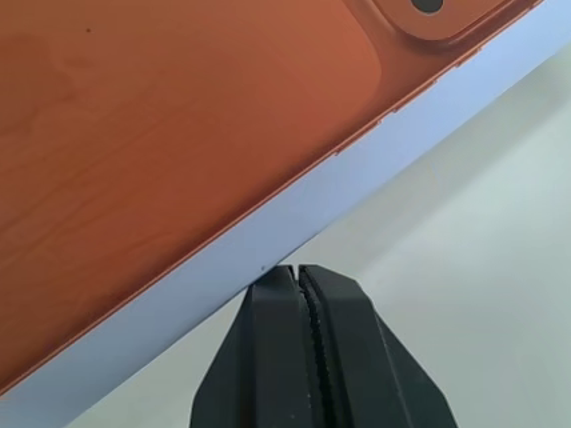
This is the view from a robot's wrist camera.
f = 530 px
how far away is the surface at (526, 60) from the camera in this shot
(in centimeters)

10.9

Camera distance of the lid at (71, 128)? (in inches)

3.8

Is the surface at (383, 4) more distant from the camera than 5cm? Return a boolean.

True

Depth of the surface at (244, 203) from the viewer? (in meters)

0.099

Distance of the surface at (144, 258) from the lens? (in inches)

3.7

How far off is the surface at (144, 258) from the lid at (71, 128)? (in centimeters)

2.8

